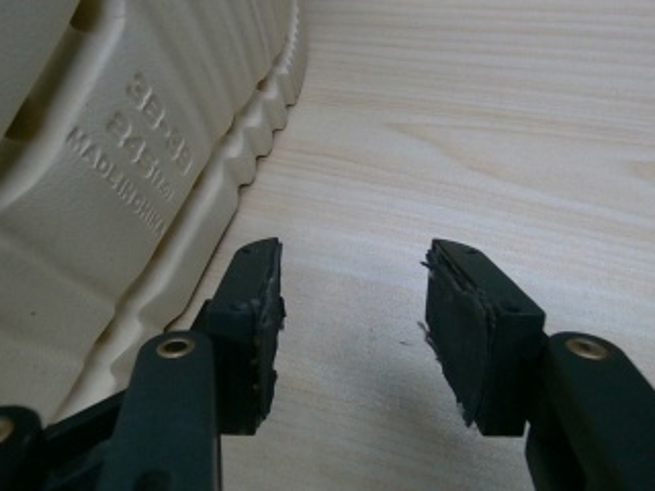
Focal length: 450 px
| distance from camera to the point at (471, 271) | 8 cm |
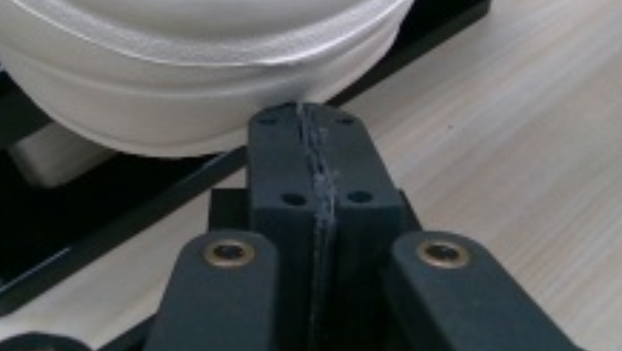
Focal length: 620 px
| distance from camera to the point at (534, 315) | 7 cm |
